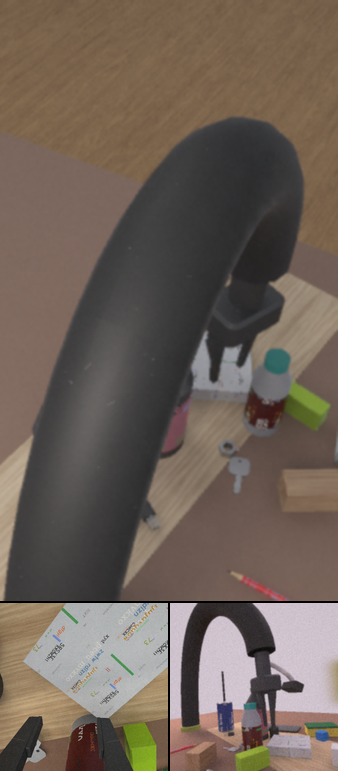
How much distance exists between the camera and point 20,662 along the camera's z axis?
0.150 metres

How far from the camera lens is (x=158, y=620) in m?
0.113

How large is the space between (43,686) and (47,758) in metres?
0.099

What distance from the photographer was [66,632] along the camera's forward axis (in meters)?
0.117

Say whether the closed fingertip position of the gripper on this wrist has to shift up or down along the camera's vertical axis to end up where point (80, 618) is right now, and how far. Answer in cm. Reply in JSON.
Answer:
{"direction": "up", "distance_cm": 7.0}

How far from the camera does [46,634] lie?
0.118 metres

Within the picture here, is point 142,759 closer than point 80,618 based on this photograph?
No

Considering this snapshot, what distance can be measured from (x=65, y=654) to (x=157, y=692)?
98mm

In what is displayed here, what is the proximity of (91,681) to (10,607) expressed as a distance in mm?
87

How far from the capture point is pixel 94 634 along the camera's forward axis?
0.117m

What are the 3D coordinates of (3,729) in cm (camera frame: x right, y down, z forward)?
(-9.0, 4.7, 18.4)

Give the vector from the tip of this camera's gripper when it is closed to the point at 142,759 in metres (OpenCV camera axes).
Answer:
(0.063, 0.044, 0.041)

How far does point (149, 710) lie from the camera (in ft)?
0.557

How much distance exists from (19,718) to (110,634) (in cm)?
12.7

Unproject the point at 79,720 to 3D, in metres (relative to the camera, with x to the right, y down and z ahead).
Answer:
(-0.005, 0.035, 0.170)

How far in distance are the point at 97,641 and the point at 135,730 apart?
0.327 feet

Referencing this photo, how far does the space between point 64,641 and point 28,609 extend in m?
0.043

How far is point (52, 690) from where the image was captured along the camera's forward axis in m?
0.162

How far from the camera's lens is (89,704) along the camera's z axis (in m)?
0.143

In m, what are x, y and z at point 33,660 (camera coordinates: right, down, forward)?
(-0.038, -0.020, 0.127)

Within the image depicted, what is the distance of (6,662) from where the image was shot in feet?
0.493
